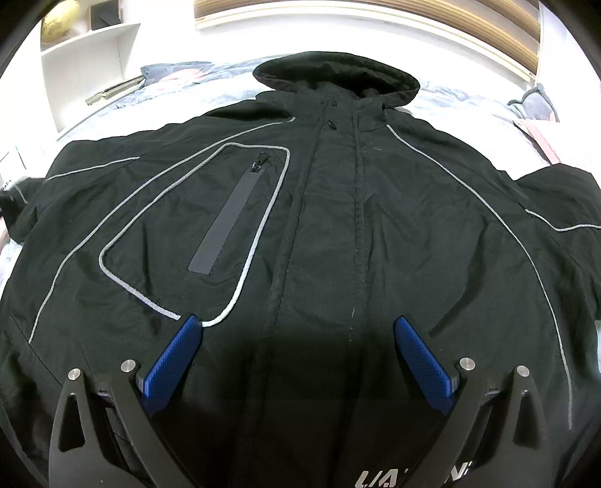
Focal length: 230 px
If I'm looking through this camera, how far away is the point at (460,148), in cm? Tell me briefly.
I'd estimate 20.4 cm.
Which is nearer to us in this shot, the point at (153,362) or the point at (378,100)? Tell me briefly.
The point at (153,362), I think.
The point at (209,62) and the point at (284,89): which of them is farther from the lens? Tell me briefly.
Probably the point at (209,62).
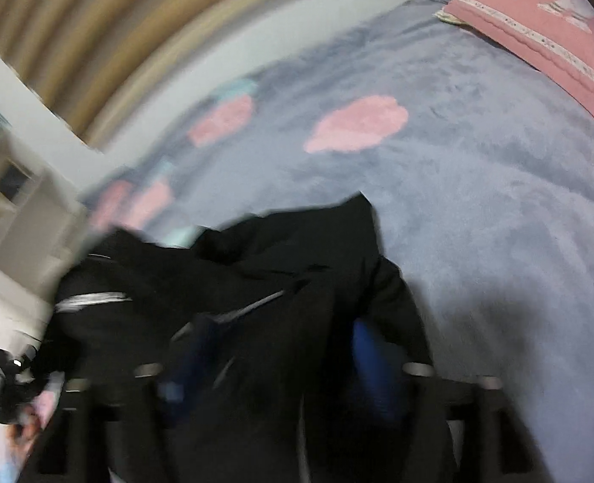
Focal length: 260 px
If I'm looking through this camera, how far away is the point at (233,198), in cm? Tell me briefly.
I'd estimate 36.5 cm.
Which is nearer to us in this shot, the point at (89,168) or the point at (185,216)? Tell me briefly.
The point at (185,216), I think.
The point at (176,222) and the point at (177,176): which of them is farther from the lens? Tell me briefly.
Probably the point at (177,176).
